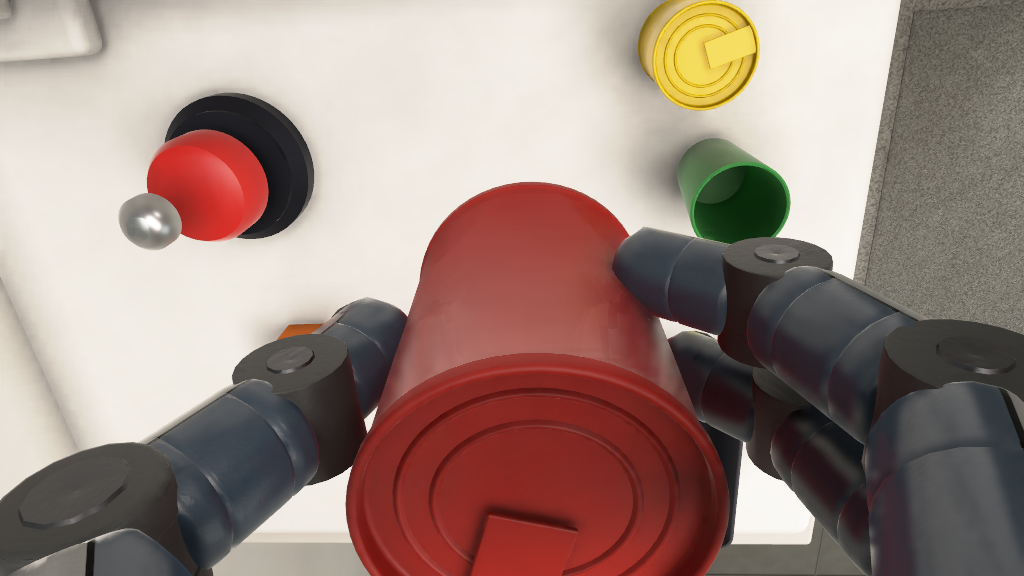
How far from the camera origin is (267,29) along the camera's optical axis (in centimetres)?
41.0

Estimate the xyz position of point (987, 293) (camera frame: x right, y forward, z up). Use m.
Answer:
(1.031, 1.398, -0.012)

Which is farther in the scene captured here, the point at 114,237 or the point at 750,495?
the point at 750,495

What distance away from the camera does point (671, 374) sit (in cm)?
9.7

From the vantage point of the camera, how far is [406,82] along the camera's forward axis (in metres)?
0.419

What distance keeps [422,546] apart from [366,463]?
21 mm

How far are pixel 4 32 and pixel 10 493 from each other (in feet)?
1.464

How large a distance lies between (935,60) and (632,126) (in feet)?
3.633

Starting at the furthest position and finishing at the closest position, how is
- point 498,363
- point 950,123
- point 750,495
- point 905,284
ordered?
point 905,284 → point 950,123 → point 750,495 → point 498,363

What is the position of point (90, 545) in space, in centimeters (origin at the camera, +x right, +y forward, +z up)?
(-4.5, 6.9, -2.8)

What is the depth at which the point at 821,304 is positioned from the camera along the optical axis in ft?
0.283

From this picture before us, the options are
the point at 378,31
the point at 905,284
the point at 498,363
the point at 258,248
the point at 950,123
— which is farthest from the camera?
the point at 905,284

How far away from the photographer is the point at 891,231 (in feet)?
4.440

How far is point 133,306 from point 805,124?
0.510m

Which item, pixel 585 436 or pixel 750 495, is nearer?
pixel 585 436

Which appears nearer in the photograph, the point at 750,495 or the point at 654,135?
the point at 654,135

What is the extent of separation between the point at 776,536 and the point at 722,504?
0.556 meters

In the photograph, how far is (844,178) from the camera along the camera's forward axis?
425 mm

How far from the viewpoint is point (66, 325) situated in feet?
1.709

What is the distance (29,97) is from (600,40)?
15.26 inches

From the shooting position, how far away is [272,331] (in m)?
0.509

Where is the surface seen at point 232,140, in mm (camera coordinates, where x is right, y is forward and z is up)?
(-172, 398, 91)

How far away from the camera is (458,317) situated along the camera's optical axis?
10.0 cm
